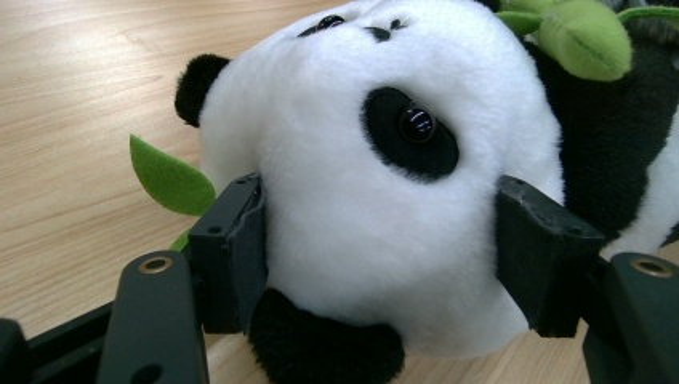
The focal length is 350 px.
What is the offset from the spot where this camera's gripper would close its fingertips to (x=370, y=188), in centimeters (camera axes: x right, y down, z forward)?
(-0.3, -0.3, -3.6)

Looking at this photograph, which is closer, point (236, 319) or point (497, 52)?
point (236, 319)

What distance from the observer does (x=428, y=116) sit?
7.9 cm

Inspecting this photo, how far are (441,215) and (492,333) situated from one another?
0.043 metres

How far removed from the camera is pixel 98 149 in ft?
0.535

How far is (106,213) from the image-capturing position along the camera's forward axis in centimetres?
14.6

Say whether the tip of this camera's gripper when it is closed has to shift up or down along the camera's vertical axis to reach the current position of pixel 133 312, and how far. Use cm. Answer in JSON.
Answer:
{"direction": "down", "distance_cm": 1.8}

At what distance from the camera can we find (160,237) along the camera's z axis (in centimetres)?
14.6

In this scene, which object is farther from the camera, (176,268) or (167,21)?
(167,21)

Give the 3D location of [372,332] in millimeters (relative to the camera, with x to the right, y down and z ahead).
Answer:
(8, 32, 80)

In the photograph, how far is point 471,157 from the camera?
81 mm

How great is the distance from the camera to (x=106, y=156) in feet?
0.533

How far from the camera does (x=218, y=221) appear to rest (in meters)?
0.073

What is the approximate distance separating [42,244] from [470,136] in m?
0.157

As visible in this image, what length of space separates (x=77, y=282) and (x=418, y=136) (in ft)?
0.436

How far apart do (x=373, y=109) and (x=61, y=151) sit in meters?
0.157

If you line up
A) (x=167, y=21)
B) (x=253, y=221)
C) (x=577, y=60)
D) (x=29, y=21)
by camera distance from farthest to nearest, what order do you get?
(x=167, y=21), (x=29, y=21), (x=577, y=60), (x=253, y=221)

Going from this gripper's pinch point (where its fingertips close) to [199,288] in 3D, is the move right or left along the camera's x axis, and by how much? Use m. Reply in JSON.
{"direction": "left", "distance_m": 0.037}

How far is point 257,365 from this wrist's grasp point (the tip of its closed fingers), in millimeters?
75

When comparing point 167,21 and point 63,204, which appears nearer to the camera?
point 63,204

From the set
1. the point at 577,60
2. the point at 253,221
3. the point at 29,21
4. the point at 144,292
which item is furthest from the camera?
the point at 29,21

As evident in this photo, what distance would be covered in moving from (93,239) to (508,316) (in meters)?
0.152

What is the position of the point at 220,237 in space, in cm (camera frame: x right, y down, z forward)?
(-2.3, 0.9, 6.8)

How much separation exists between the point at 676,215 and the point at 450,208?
8.2cm

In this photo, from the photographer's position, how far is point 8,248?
128 millimetres

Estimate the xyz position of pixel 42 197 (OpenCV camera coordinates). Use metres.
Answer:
(-0.123, 0.002, 0.143)

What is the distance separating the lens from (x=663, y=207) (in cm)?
10.2
